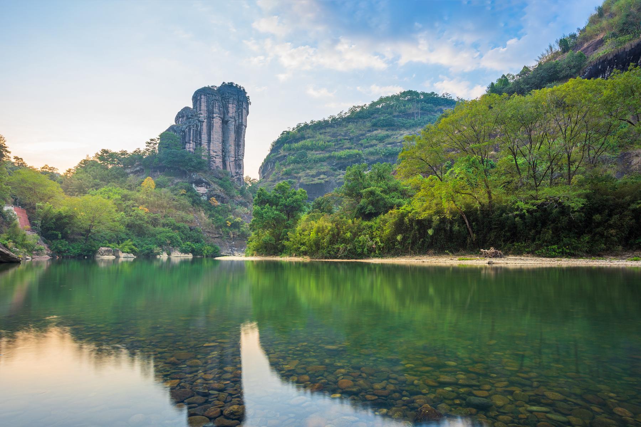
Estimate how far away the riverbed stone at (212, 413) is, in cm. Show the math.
Edges: (203, 414), (221, 411)
Physical span ≈ 13.3 cm
Span in pixels = √((221 - 203)² + (414 - 411)²) = 18 px
Focal length ≈ 340 px
Distance = focal length · physical span / span in pixels = 340 · 13.3 / 18 = 251.2 cm
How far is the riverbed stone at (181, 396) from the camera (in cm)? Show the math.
Edges: (170, 396), (194, 394)
Physical span ≈ 19.4 cm
Span in pixels = √((194 - 170)² + (396 - 394)²) = 24 px
Distance = focal length · physical span / span in pixels = 340 · 19.4 / 24 = 274.8 cm
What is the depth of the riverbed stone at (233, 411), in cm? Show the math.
Edges: (222, 412), (244, 412)
Physical span ≈ 15.6 cm
Span in pixels = 244 - 222 = 22 px
Distance = focal length · physical span / span in pixels = 340 · 15.6 / 22 = 241.1 cm
